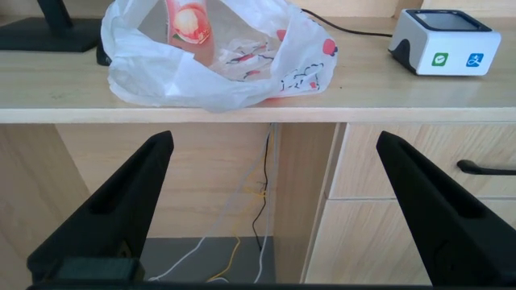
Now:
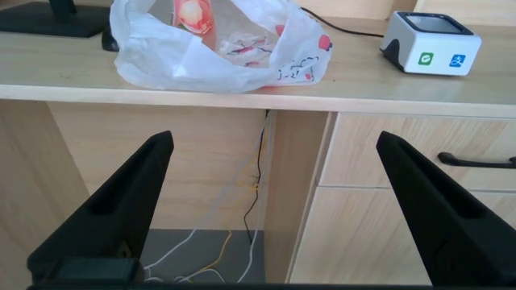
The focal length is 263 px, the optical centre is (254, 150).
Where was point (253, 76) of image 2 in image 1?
[253, 91]
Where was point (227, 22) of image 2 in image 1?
[226, 29]
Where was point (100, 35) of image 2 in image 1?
[95, 49]
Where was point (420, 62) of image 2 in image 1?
[434, 63]
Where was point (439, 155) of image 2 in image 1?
[459, 163]
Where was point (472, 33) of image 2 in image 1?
[489, 29]
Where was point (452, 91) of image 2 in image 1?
[471, 94]
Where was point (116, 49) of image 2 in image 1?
[109, 64]
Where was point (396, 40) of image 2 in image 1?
[406, 40]
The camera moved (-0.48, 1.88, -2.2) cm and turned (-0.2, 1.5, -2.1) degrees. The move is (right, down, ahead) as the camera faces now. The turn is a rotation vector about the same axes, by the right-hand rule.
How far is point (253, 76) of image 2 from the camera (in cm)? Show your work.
Same point in image 1: (253, 91)
Lens distortion: small
Corrected for the turn = (253, 91) rotated by (0.2, -1.5, 2.1) degrees = (248, 90)
Parallax in y = 90 - 76 = 14 px
Pixels from centre = 90 - 150 = -60 px
Depth = (focal length × move down - pixels from centre × move ahead) / parallax = (263 × 1.88 - (-60) × (-2.2)) / 14 = (494.44 - 132) / 14 = 362.44 / 14 = 25.9 cm
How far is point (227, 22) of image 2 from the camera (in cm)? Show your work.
Same point in image 1: (226, 29)
Lens distortion: small
Corrected for the turn = (226, 29) rotated by (0.2, -1.5, 2.1) degrees = (223, 26)
Parallax in x = 223 - 227 = -4 px, too small to triangulate
Estimated depth ≈ 47.7 cm
